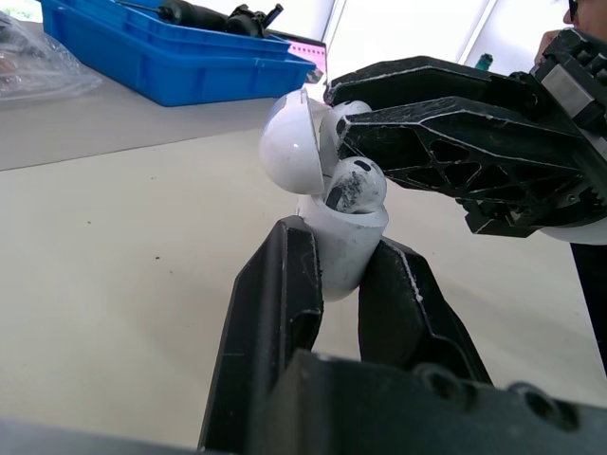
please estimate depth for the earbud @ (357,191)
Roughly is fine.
Roughly 3 inches
